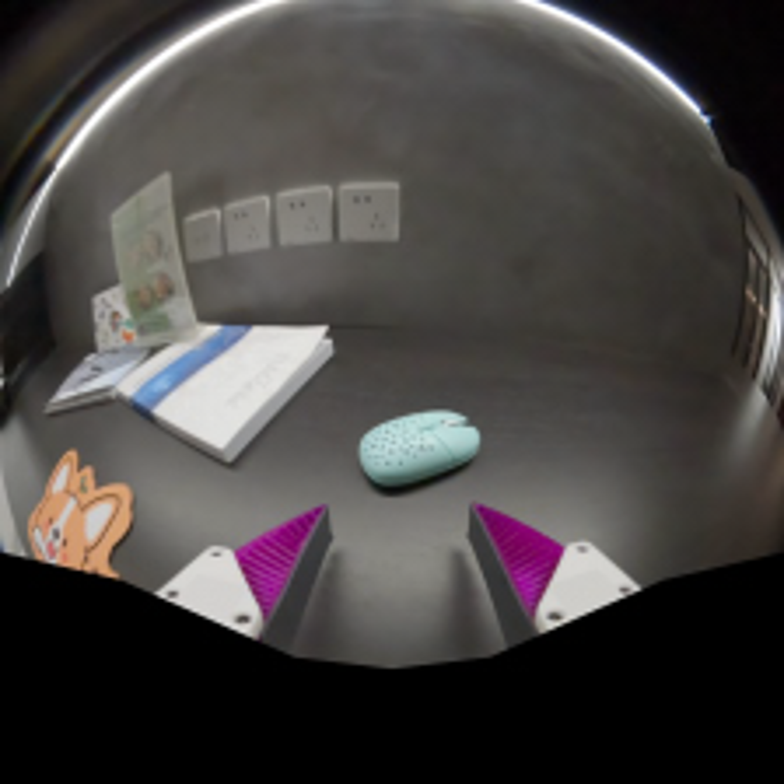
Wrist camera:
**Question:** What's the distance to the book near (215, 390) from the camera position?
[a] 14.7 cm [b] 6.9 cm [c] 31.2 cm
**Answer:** [c]

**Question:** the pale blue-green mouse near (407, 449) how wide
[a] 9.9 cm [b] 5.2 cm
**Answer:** [b]

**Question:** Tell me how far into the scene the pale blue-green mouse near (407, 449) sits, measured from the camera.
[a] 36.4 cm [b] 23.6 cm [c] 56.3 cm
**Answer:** [b]

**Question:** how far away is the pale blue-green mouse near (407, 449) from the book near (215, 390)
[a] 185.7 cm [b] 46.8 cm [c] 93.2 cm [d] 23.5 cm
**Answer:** [d]

